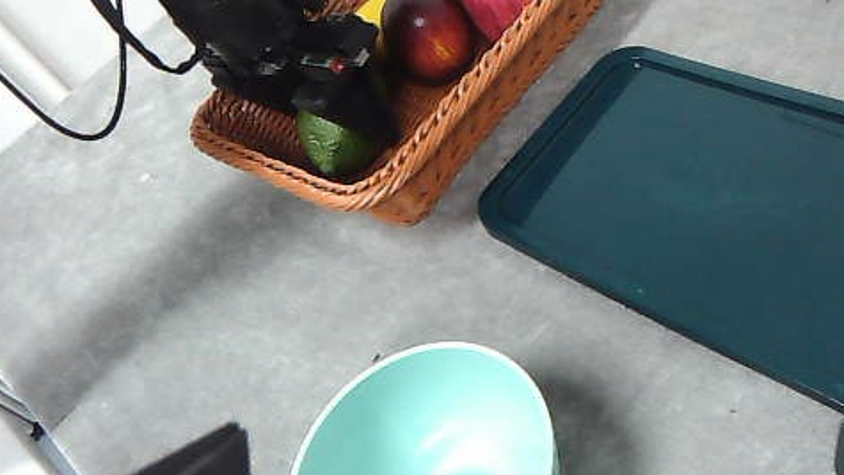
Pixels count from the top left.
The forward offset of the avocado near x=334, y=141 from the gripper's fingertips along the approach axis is 38.0 centimetres.
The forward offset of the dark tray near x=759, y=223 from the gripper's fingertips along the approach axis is 29.1 centimetres.
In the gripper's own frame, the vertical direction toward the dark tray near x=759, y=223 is down.
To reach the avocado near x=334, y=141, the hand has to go left.
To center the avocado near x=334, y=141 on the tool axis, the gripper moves 12.7 centimetres to the left and 4.2 centimetres down.
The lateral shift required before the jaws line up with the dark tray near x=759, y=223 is 11.3 centimetres to the right.
